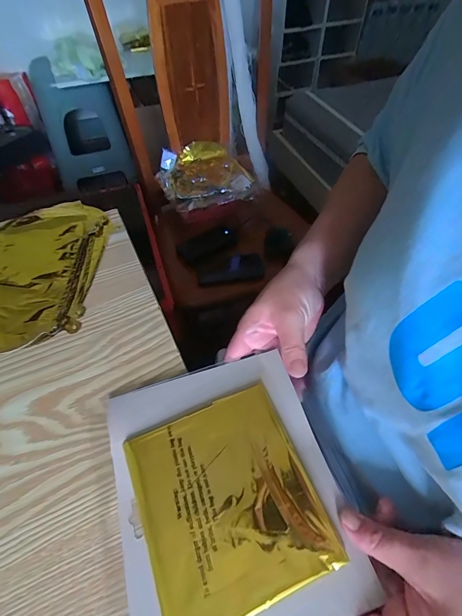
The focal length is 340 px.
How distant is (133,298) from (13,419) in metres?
0.159

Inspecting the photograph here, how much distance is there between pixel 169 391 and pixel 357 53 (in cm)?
277.1

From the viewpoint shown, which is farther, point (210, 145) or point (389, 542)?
point (210, 145)

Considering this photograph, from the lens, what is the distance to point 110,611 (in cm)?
22.5

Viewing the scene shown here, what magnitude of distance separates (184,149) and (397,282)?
941 mm

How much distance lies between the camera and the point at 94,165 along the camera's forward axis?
1.973 meters

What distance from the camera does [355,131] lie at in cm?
197.6

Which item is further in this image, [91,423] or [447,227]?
[91,423]

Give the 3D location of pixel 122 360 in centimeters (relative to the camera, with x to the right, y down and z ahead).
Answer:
(-10.8, 5.2, 33.4)

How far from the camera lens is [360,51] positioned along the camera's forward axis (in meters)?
2.241

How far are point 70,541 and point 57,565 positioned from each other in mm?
15

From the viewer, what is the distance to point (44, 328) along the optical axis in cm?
35.2

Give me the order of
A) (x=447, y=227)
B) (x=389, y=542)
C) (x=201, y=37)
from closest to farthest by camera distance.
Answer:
(x=447, y=227) → (x=389, y=542) → (x=201, y=37)

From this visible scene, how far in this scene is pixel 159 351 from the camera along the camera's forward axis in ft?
1.112

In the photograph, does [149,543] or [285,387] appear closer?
[149,543]

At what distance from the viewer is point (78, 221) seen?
0.449m

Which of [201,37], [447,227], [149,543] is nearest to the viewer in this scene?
[447,227]

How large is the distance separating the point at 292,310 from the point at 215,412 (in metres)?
0.113

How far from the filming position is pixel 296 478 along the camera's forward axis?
0.874 ft

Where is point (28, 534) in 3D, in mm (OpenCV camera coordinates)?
(-152, 169, 251)

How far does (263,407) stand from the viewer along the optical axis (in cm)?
29.4

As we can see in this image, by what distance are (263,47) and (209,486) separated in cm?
114.5

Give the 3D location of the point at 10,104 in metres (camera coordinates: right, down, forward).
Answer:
(-1.108, -1.020, 1.689)
